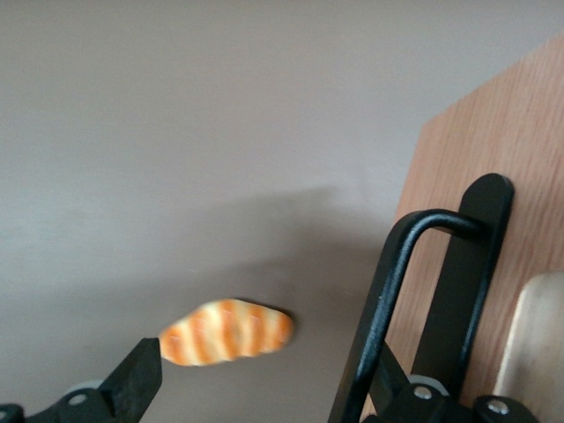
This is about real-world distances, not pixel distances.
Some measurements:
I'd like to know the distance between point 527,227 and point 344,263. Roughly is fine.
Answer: 259 mm
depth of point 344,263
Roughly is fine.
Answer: 385 mm
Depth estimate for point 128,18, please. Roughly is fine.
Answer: 376 mm
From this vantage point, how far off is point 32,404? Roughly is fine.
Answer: 347 mm
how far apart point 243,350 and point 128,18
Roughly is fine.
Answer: 379 mm
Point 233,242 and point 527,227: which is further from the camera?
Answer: point 233,242
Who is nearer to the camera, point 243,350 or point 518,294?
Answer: point 518,294
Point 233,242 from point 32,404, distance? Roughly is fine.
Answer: 260 mm
